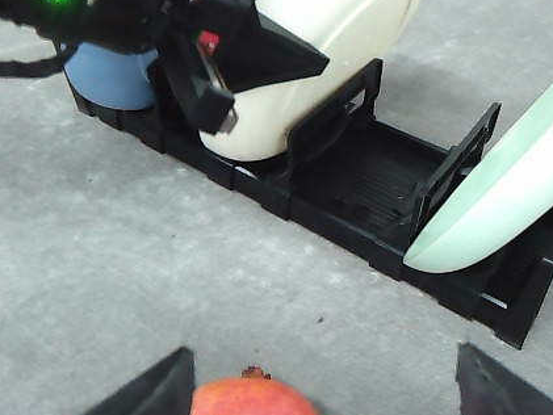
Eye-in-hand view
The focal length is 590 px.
I'd like the distance from the camera to point (96, 89).
(A) 43.7 cm (B) 23.8 cm (C) 80.5 cm
=> A
Guess how far point (174, 163) is from the lens.
(A) 30.4 cm (B) 19.6 cm (C) 47.0 cm (D) 72.7 cm
=> C
Tell me if point (184, 84) is beyond 10 cm from the camera.
(A) No (B) Yes
=> B
I want to know how far point (363, 162) is from the camera.
(A) 206.0 cm (B) 44.8 cm (C) 74.5 cm (D) 123.9 cm
=> B
